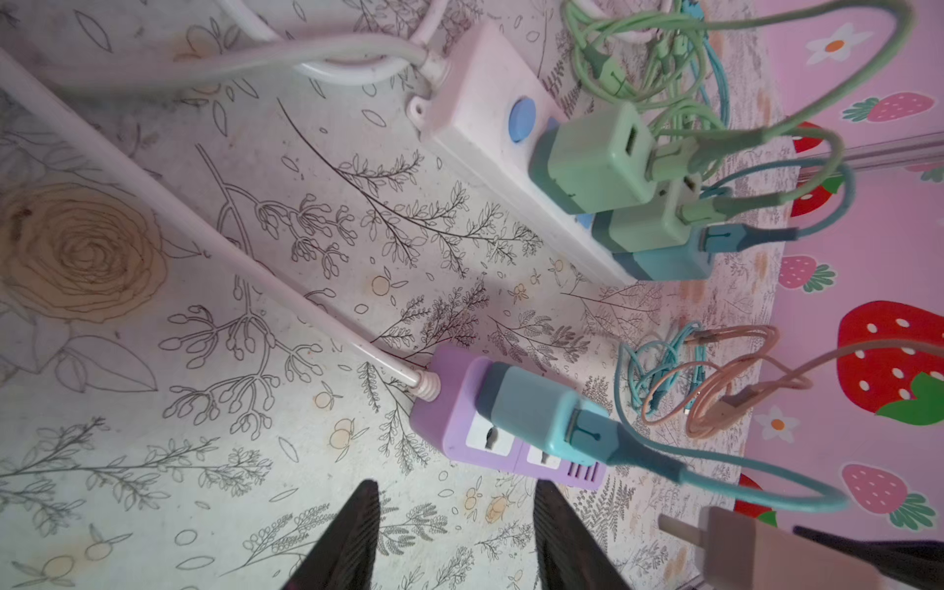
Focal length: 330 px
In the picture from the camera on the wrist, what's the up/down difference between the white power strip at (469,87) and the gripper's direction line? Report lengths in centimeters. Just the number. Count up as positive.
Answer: 10.2
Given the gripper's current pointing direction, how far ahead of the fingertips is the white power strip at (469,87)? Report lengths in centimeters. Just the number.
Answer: 10.2
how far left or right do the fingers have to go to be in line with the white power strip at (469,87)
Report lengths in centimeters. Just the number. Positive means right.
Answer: 0.4
